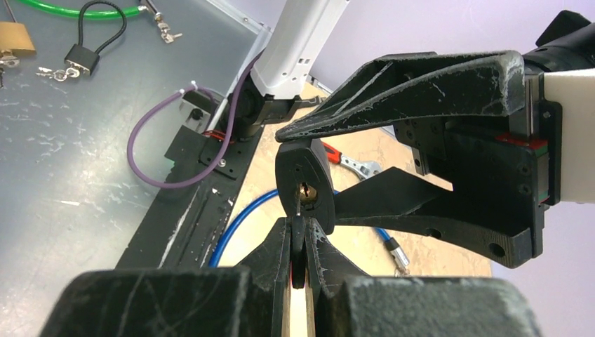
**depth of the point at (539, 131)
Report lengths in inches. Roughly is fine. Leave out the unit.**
5

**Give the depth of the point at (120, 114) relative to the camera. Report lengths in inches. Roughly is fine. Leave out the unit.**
18

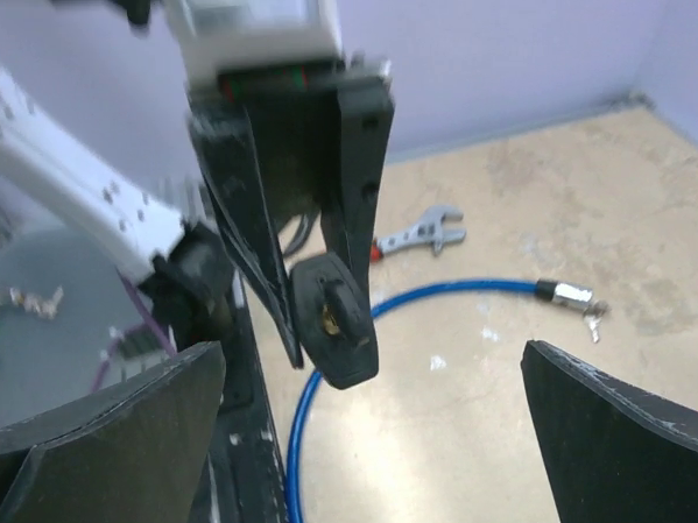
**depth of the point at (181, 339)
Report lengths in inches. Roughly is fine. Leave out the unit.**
20

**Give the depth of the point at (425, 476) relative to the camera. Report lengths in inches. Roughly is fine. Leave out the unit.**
18

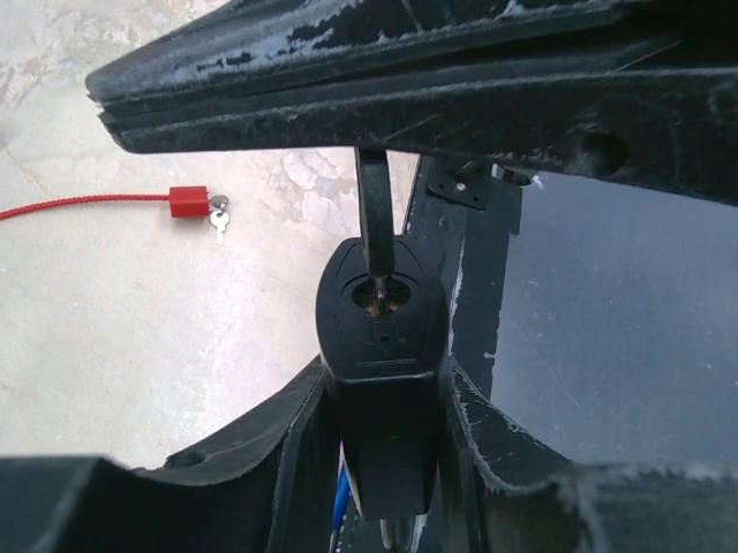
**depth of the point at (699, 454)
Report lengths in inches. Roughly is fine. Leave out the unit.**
19

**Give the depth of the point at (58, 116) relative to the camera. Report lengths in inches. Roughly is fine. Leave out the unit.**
18

